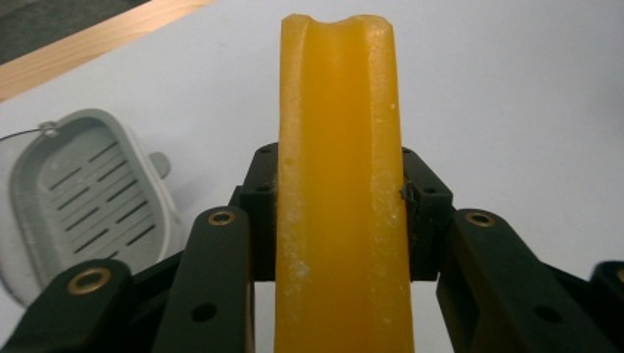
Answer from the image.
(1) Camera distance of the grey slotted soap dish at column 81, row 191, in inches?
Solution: The depth of the grey slotted soap dish at column 81, row 191 is 8.0in.
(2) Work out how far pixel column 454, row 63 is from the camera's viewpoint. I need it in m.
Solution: In this image, the depth of pixel column 454, row 63 is roughly 0.308m.
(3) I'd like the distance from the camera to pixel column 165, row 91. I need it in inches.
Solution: Measured from the camera, pixel column 165, row 91 is 10.8in away.
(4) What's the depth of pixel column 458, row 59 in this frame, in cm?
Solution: From where the picture was taken, pixel column 458, row 59 is about 31.0cm away.
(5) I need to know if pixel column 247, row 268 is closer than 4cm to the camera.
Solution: no
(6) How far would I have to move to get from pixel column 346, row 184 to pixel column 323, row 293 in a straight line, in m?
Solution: Pixel column 323, row 293 lies at a distance from pixel column 346, row 184 of about 0.026m.
